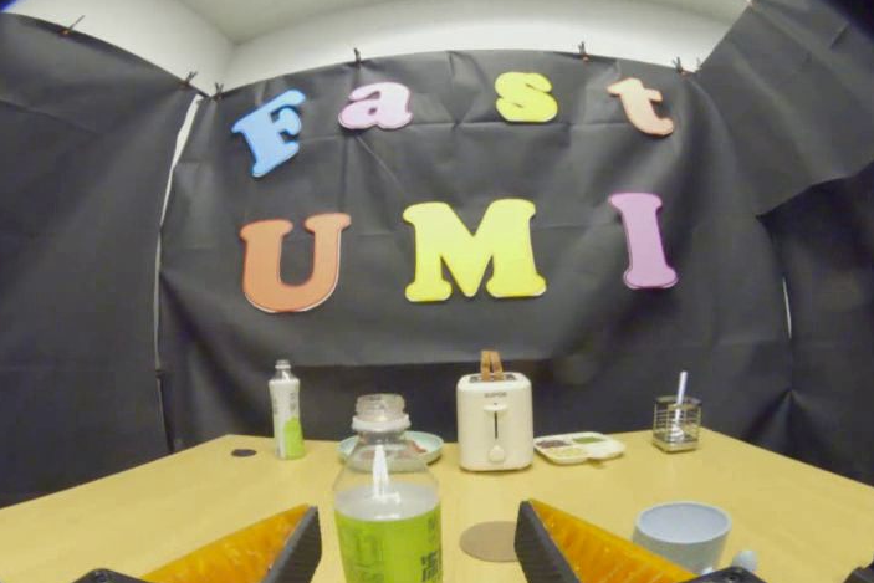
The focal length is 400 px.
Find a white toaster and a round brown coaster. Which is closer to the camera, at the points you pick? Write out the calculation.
White toaster: at (494, 422), depth ≈ 59.0 cm
Round brown coaster: at (487, 542), depth ≈ 35.2 cm
Comparison: 35.2 < 59.0
Closer to the camera: round brown coaster
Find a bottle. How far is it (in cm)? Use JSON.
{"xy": [387, 530], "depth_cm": 17.4}
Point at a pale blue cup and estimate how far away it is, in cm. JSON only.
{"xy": [681, 532], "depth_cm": 21.2}
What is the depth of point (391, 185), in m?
0.960
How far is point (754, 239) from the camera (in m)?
0.768
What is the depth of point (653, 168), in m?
0.825
